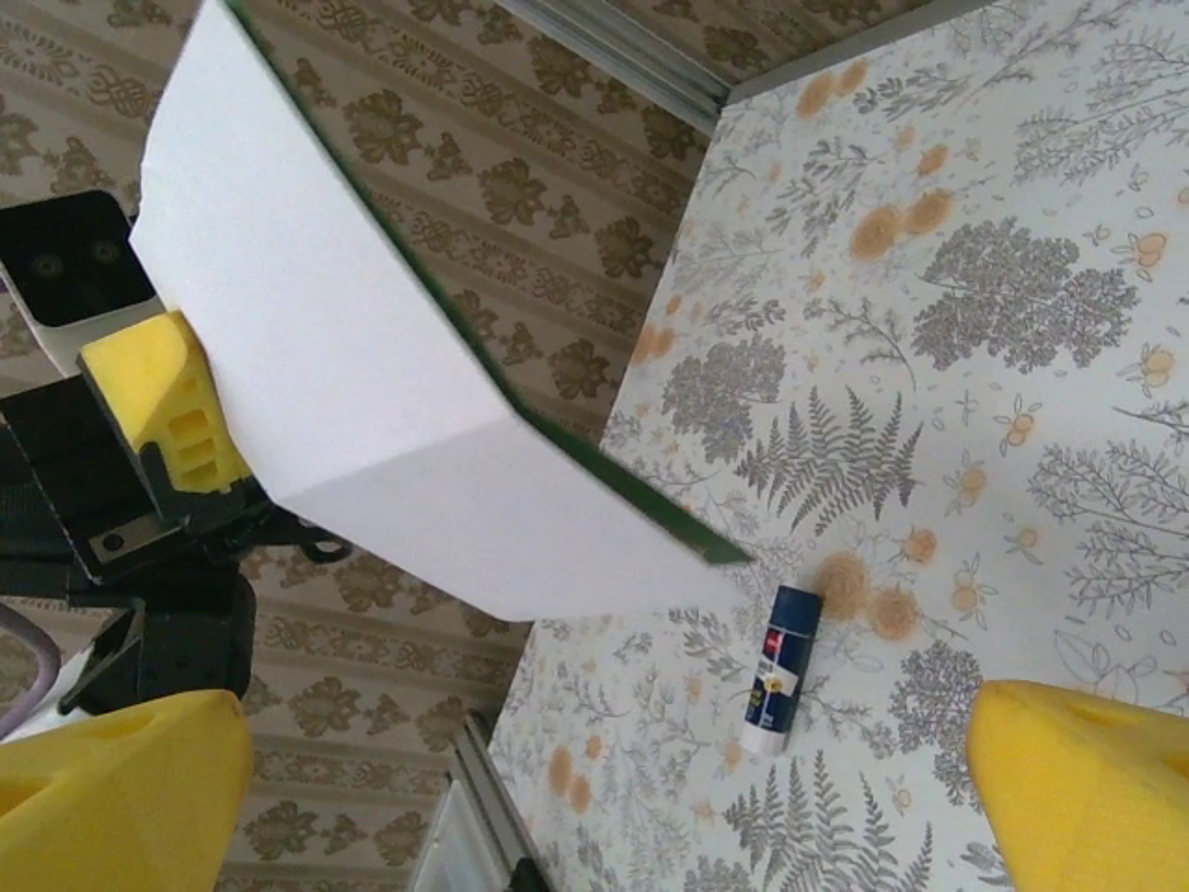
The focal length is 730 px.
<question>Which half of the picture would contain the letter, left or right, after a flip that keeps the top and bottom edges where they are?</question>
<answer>right</answer>
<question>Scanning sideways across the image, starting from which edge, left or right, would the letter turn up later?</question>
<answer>right</answer>
